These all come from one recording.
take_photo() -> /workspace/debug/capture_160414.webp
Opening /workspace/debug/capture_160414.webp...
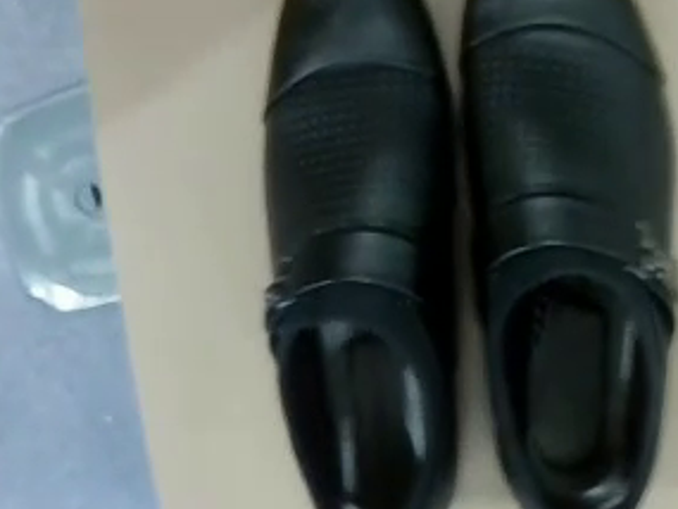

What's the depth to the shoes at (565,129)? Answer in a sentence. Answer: From where the picture was taken, the shoes at (565,129) are about 330 millimeters away.
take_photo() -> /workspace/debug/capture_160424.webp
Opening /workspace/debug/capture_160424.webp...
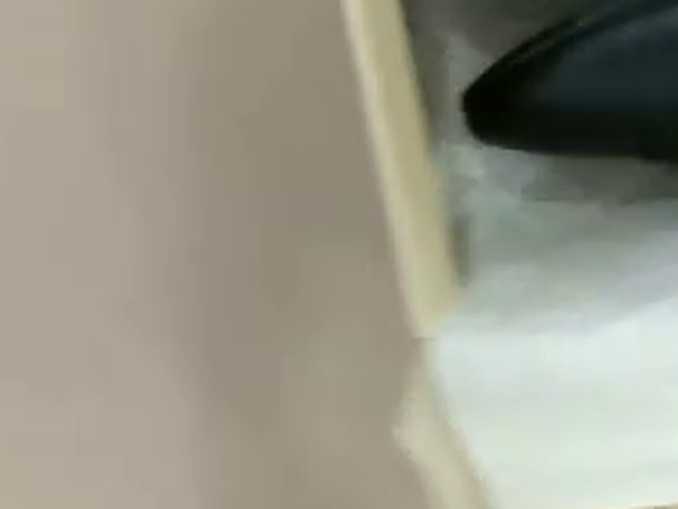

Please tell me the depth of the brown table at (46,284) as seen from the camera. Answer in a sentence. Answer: As far as I can tell, the brown table at (46,284) is 444 millimeters from the camera.
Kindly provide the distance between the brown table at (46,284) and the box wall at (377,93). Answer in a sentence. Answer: Between the brown table at (46,284) and the box wall at (377,93), the distance is 260 millimeters.
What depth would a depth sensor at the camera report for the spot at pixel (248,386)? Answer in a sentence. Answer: Seen from the camera, the spot at pixel (248,386) lies at a depth of 445 millimeters.
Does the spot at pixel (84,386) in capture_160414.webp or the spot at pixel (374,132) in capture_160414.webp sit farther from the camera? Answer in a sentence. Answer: Between the spot at pixel (84,386) in capture_160414.webp and the spot at pixel (374,132) in capture_160414.webp, the greater distance from the camera belongs to the spot at pixel (84,386) in capture_160414.webp.
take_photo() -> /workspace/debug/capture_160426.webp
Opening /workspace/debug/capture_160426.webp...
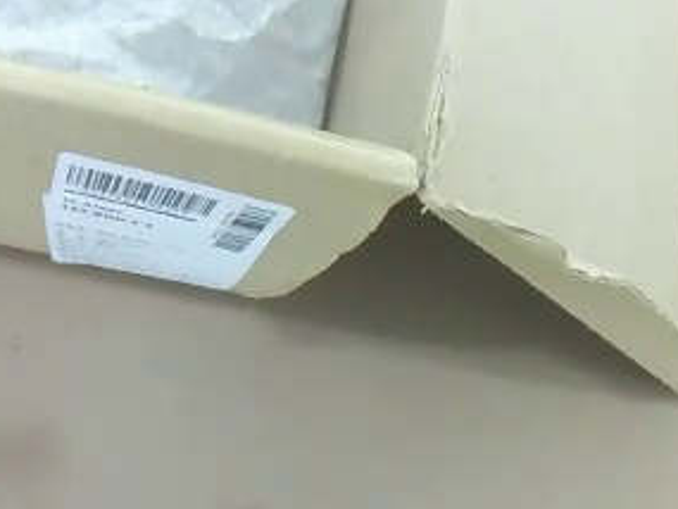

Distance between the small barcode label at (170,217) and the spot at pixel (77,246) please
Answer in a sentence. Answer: Taking depth into account, the small barcode label at (170,217) and the spot at pixel (77,246) are 43 millimeters apart.
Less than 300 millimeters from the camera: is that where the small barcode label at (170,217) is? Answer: Yes.
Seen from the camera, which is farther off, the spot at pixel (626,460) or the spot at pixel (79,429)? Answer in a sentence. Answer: Of the two, the spot at pixel (626,460) and the spot at pixel (79,429), the farther is the spot at pixel (626,460).
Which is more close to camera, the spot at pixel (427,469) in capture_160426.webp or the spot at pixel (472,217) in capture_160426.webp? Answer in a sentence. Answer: Of the two, the spot at pixel (427,469) in capture_160426.webp and the spot at pixel (472,217) in capture_160426.webp, the one nearest the camera is the spot at pixel (472,217) in capture_160426.webp.
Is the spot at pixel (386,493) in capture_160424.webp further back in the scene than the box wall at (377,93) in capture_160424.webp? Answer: Yes.
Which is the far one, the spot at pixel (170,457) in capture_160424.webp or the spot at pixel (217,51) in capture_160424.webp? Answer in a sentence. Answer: Of the spot at pixel (170,457) in capture_160424.webp and the spot at pixel (217,51) in capture_160424.webp, the one farther from the camera is the spot at pixel (170,457) in capture_160424.webp.
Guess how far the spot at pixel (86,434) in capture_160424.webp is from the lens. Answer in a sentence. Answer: Measured from the camera, the spot at pixel (86,434) in capture_160424.webp is 478 millimeters away.
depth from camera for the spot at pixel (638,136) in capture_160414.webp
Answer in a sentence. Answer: From where the picture was taken, the spot at pixel (638,136) in capture_160414.webp is about 337 millimeters away.
